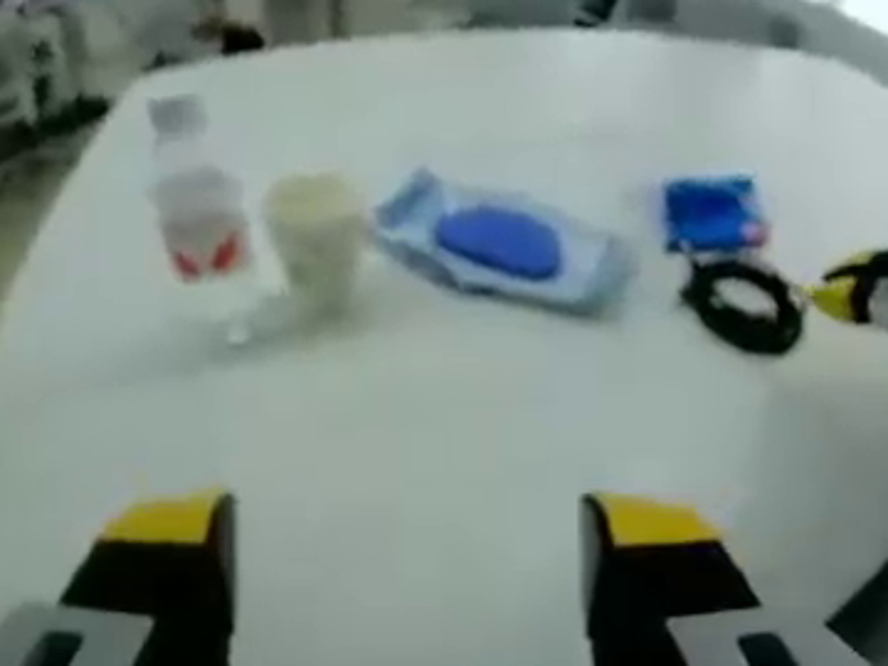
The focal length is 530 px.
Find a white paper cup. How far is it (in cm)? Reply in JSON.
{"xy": [316, 215], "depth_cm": 32.5}
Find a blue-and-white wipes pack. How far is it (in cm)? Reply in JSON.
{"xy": [482, 240], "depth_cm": 41.7}
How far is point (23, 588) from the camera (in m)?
0.20
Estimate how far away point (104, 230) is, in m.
0.48
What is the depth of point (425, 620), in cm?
20.6
